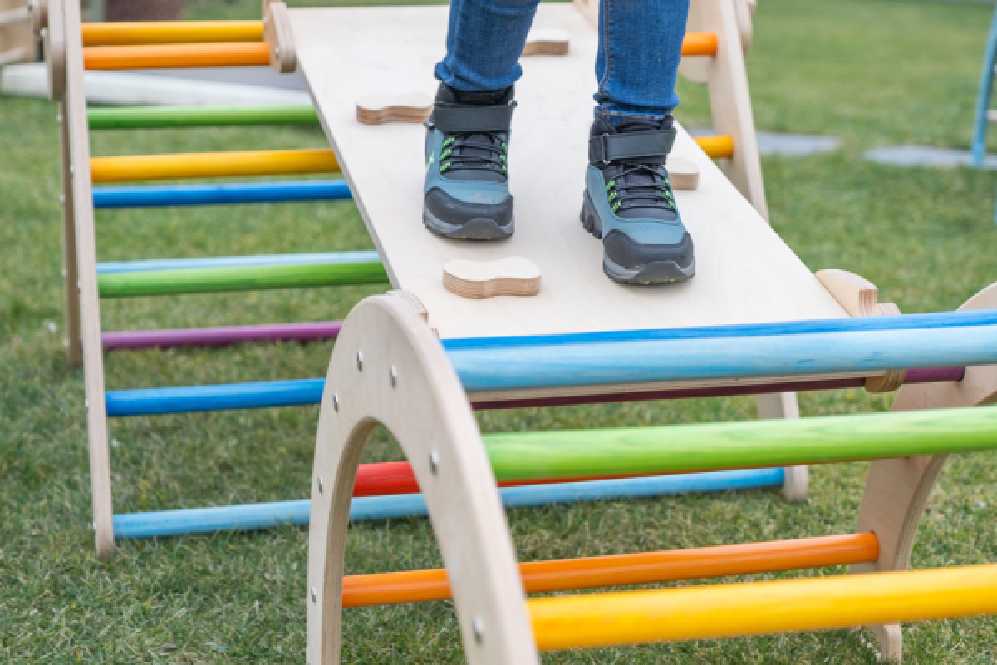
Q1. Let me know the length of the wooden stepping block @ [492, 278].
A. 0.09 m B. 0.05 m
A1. A

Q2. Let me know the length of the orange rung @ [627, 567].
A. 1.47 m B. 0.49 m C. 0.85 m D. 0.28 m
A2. B

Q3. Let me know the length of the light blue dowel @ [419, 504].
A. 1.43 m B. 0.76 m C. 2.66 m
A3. B

